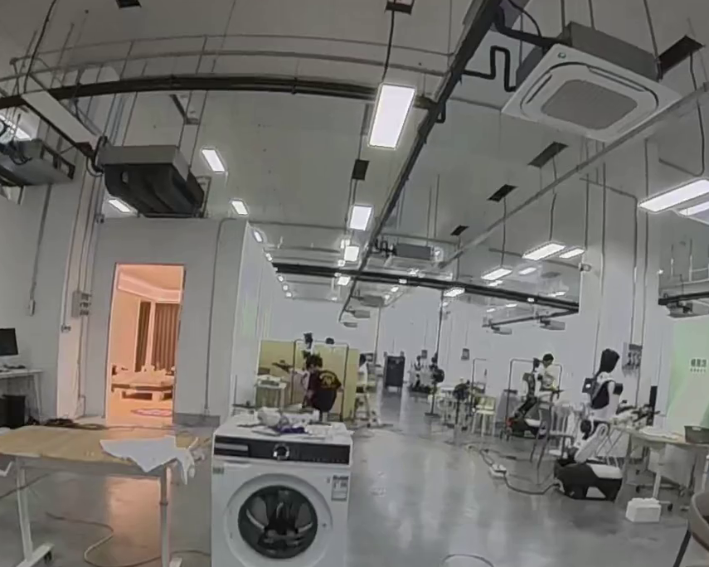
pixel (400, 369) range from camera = 838 cm
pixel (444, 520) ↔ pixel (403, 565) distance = 98 cm
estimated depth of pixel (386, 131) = 467 cm
